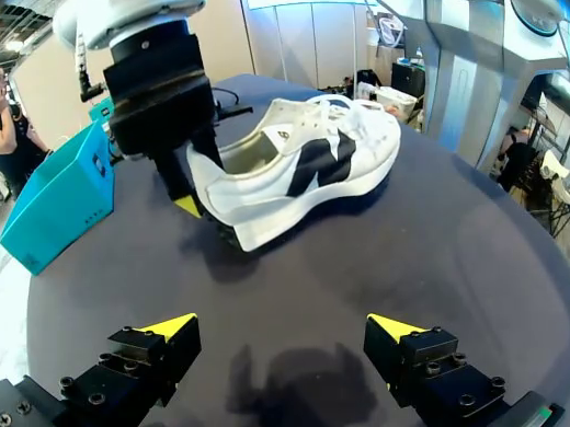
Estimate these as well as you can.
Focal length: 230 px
more remote of the surface at (337,232) and the surface at (412,59) ... The surface at (412,59)
nearer the camera, the surface at (358,172) or the surface at (420,67) ... The surface at (358,172)
farther item, the surface at (225,185) vs the surface at (441,185) ... The surface at (441,185)
lens-to-surface at (257,177) distance ... 0.214 metres
Euclidean the surface at (358,172)–the surface at (441,185) ... 0.187 metres
